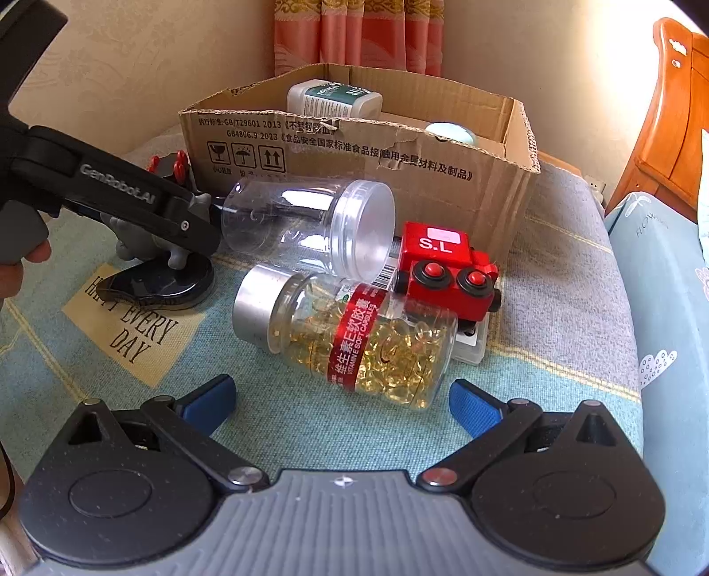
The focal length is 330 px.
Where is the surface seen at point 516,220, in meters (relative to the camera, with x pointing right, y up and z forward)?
(0.099, 0.047, 0.165)

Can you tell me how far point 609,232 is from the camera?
0.731 metres

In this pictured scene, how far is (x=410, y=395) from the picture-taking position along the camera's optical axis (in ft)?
0.406

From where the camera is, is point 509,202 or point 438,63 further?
point 438,63

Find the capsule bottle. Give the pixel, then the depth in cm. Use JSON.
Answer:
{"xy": [355, 337], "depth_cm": 12.7}

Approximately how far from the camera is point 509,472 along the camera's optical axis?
0.053 m

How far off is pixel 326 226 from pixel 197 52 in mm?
455

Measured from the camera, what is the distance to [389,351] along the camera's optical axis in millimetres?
124

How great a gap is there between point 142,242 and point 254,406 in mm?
122

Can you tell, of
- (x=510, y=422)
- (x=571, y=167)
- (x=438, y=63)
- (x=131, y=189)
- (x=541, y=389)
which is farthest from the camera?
(x=438, y=63)

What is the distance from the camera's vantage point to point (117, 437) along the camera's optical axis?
61 mm

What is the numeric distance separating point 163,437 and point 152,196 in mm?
112

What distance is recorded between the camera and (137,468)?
0.168 ft

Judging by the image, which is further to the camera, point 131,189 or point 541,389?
point 541,389

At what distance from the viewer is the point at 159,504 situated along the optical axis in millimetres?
43

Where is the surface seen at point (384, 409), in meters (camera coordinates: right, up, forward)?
(0.019, -0.048, 0.145)

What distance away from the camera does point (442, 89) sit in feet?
1.038

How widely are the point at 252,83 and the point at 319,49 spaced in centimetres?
13.9
